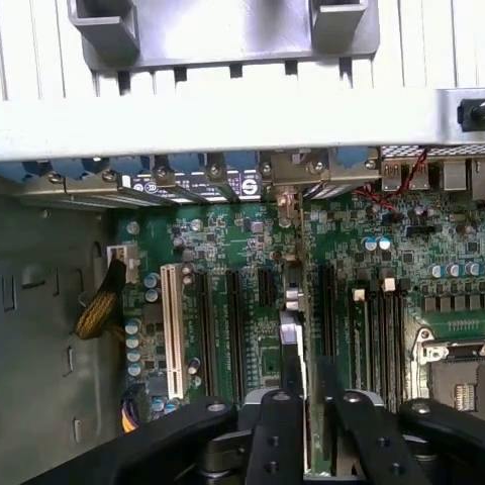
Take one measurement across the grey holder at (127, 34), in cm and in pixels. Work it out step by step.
Actual size ≈ 19.8 cm
Edges: (82, 35), (379, 35)
Size in the image = 379 − 82 = 297 px
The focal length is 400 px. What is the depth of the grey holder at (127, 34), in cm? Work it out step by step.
Depth = focal length × actual size / size in the image = 400 × 19.8 / 297 = 26.7 cm
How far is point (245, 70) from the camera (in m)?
0.282
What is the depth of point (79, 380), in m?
0.214
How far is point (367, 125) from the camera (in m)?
0.115
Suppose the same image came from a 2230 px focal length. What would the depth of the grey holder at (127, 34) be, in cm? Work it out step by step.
Depth = focal length × actual size / size in the image = 2230 × 19.8 / 297 = 148.7 cm
